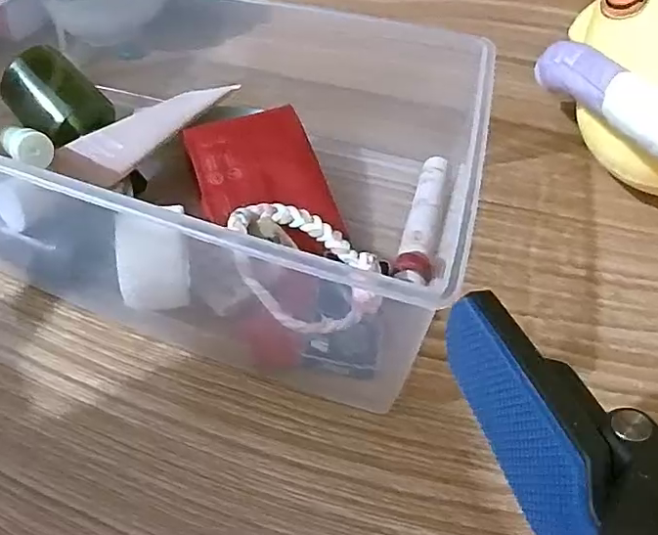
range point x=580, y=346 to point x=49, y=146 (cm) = 23.1
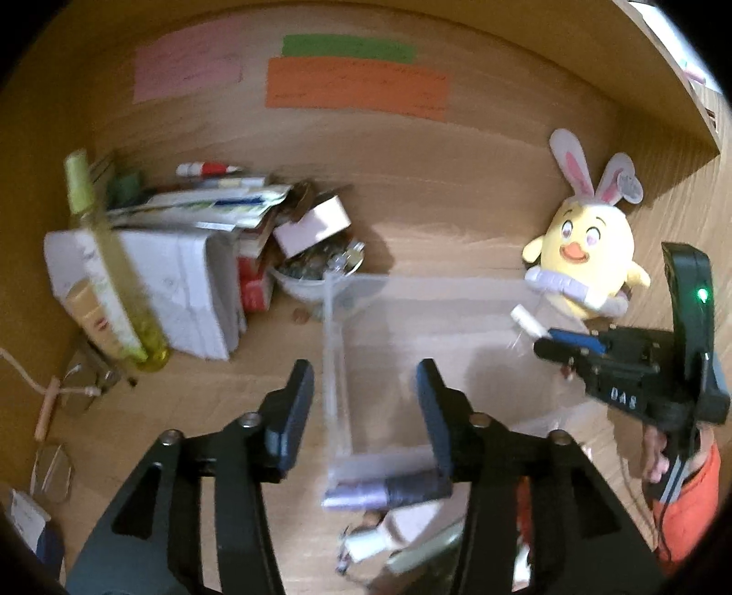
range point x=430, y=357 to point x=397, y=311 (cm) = 5.9
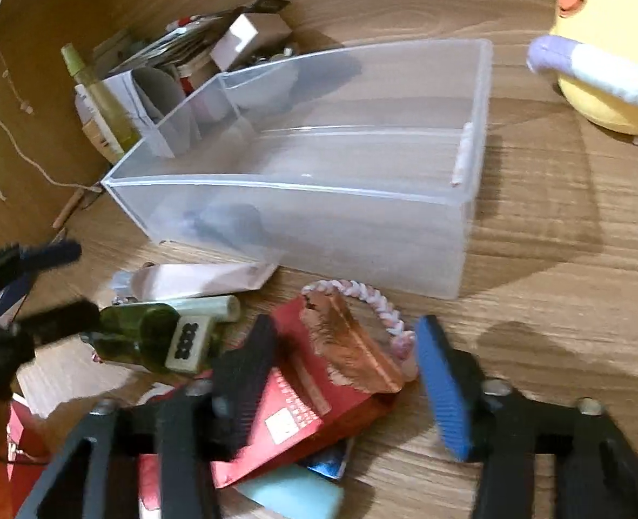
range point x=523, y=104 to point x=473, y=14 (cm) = 11.8
